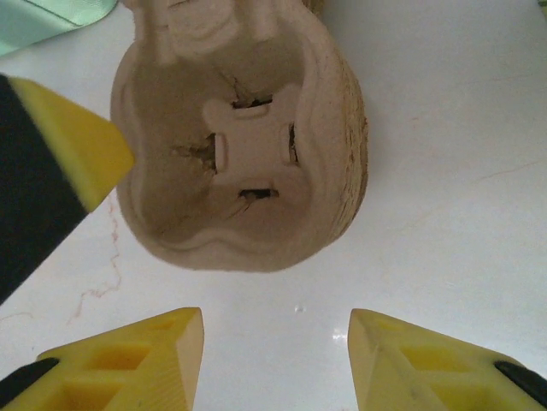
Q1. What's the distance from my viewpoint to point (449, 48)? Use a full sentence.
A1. The range from the camera to point (449, 48) is 170 millimetres.

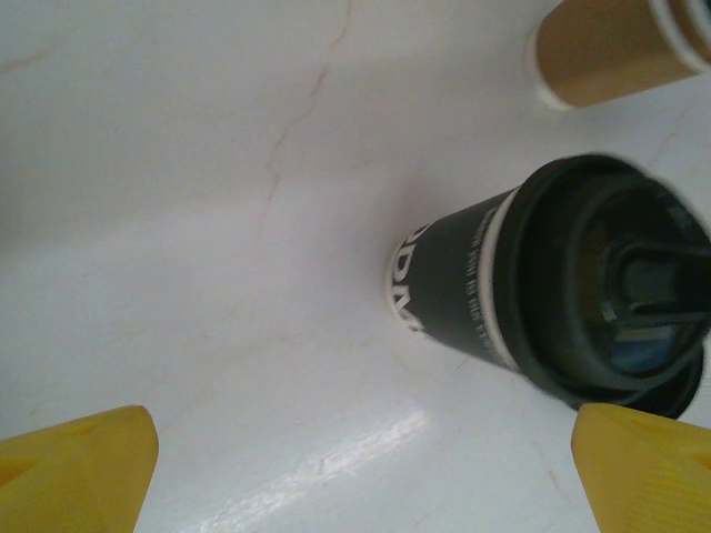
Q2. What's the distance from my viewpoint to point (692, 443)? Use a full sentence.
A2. The range from the camera to point (692, 443) is 72 millimetres.

